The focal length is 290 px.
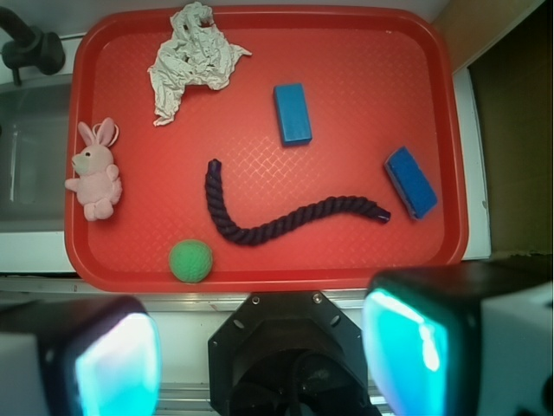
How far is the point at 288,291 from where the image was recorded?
0.276 m

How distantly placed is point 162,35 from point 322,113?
0.649ft

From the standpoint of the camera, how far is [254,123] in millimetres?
301

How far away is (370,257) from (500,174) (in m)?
0.168

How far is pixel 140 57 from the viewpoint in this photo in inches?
11.98

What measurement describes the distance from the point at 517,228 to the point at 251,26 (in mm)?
353

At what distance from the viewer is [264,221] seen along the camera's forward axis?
11.52 inches

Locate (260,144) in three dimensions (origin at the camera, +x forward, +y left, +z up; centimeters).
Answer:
(29.9, 0.3, 7.1)

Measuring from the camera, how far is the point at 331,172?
0.978ft

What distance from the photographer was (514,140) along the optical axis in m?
0.266

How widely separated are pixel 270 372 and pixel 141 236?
0.182 metres

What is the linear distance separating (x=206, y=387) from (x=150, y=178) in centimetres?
22.2

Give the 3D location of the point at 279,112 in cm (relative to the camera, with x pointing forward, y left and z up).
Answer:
(29.1, -1.6, 10.2)

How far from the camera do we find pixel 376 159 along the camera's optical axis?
30.0 centimetres

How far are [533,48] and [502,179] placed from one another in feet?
0.433

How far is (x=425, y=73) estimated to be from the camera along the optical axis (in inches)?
12.15

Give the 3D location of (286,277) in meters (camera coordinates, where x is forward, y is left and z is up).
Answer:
(0.279, -0.022, -0.064)

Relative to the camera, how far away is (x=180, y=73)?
28.2 cm
